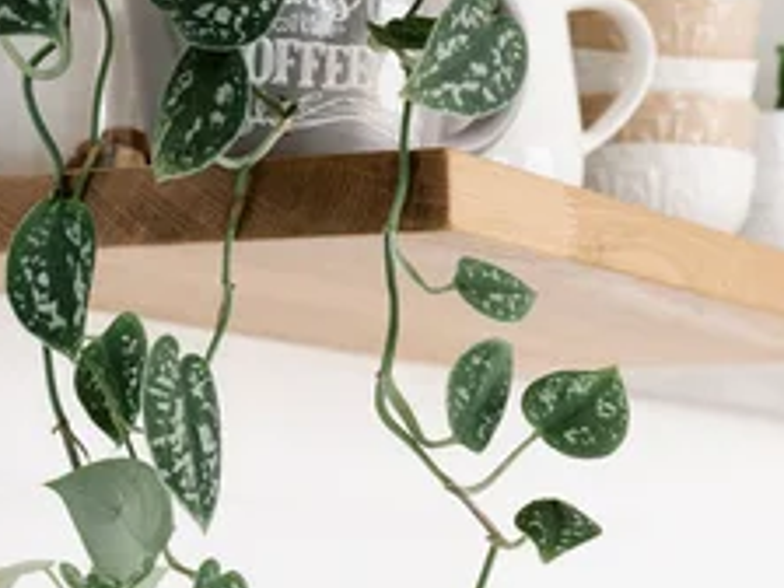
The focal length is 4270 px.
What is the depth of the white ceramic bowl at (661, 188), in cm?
253.4
